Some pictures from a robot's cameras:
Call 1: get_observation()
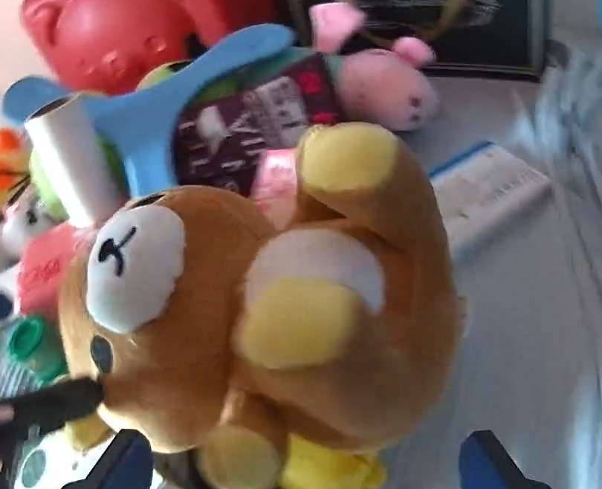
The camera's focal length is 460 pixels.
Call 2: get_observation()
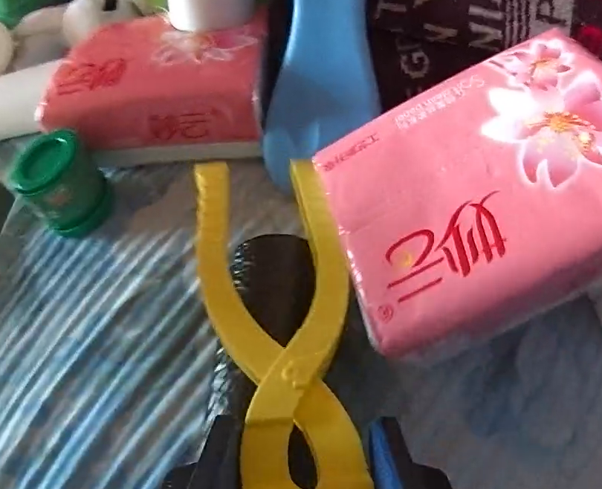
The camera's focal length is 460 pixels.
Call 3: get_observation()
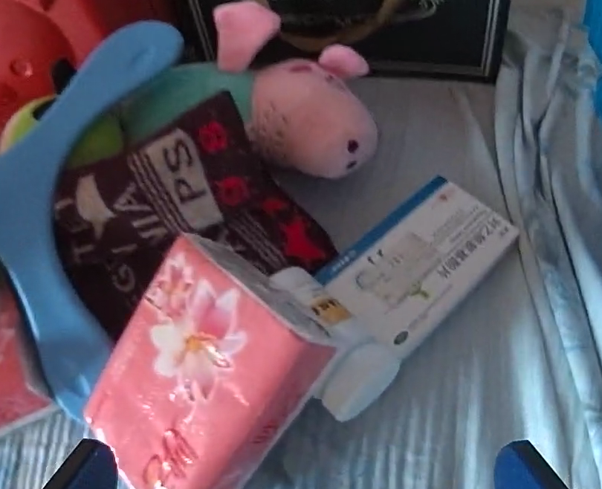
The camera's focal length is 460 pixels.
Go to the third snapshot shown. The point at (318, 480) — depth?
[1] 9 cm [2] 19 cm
[2]

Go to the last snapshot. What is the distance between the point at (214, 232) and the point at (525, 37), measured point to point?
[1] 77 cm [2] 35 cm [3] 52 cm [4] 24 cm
[2]

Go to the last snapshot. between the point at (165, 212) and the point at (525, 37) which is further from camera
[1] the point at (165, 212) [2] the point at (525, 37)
[2]

